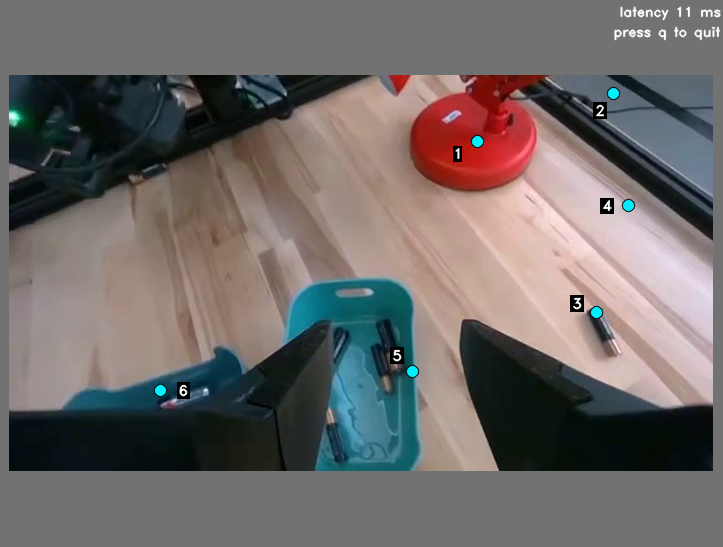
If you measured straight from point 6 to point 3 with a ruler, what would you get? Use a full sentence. In the real scene, point 6 and point 3 are separated by 39.9 cm, point to point.
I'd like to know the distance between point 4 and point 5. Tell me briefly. Straight-line distance, point 4 to point 5: 29.6 cm.
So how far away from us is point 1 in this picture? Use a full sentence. The distance between the lens and point 1 is 40.9 cm.
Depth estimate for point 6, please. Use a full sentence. The camera is separated from point 6 by 31.8 cm.
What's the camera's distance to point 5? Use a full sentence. Along the camera's viewing axis, point 5 is 29.2 cm out.
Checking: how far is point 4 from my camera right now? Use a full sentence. Looking through the camera, point 4 is about 37.4 cm away.
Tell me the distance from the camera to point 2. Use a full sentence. The depth of point 2 is 166.6 cm.
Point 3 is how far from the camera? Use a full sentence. From the viewpoint of this photo, point 3 is 31.8 cm away.
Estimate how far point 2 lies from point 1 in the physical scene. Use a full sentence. Between point 1 and point 2, the distance is 177.6 cm.
